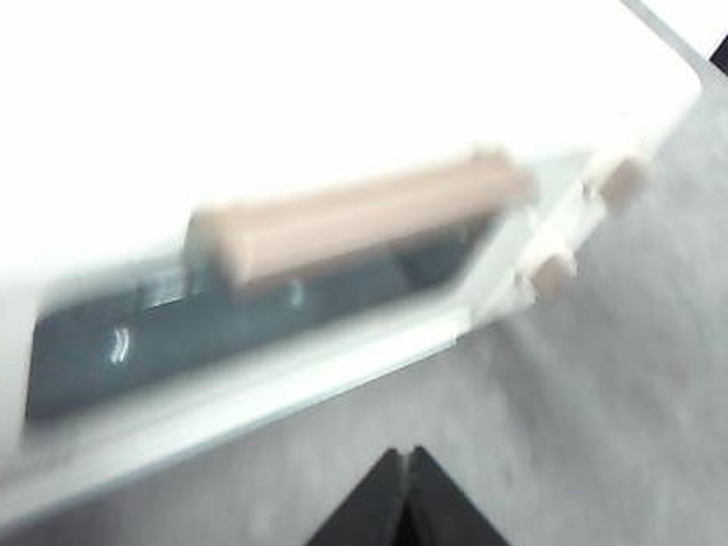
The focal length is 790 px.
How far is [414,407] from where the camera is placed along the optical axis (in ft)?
1.510

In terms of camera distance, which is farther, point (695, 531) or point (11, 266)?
point (695, 531)

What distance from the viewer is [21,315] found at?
0.233 metres

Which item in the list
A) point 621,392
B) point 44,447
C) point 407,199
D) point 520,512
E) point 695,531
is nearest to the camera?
point 407,199

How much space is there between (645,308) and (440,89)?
37.0cm

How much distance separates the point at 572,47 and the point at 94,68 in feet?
0.718

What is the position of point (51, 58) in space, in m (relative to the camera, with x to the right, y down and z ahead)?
(-0.089, -0.061, 0.232)

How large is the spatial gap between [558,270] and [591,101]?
134mm

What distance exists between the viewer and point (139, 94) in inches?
9.27

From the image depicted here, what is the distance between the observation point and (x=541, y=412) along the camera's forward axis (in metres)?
0.491

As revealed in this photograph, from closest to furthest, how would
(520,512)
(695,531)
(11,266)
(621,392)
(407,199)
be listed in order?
(11,266)
(407,199)
(520,512)
(695,531)
(621,392)

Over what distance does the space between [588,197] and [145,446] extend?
252 mm

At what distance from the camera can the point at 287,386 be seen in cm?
39.8

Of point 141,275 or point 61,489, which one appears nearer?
point 141,275

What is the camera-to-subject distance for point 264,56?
271 millimetres

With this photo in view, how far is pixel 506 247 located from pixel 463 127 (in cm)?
14.1

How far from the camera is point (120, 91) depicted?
0.766 ft

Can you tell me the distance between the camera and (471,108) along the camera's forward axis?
29.7 cm

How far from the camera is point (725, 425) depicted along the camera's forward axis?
545 mm

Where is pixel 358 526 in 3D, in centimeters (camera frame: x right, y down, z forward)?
(-0.1, 3.0, 9.4)

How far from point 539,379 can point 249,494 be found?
0.697 ft

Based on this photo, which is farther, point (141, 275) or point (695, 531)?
point (695, 531)

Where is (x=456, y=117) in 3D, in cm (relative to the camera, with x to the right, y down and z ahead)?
(3.4, -5.7, 29.0)
